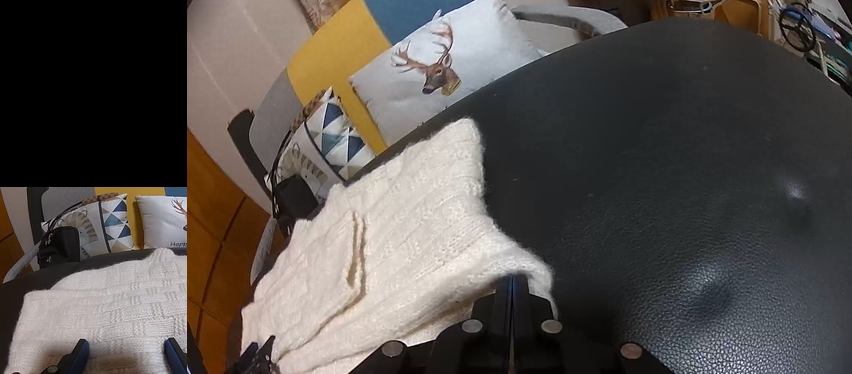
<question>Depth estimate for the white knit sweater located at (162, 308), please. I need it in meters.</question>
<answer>~0.113 meters.</answer>
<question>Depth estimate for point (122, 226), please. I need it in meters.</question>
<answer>~0.631 meters.</answer>
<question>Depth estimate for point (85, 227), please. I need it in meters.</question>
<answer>~0.664 meters.</answer>
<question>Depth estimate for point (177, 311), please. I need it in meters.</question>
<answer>~0.105 meters.</answer>
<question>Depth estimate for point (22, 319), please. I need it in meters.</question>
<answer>~0.165 meters.</answer>
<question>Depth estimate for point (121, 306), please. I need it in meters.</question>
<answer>~0.133 meters.</answer>
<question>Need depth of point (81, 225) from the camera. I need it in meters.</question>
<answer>~0.668 meters.</answer>
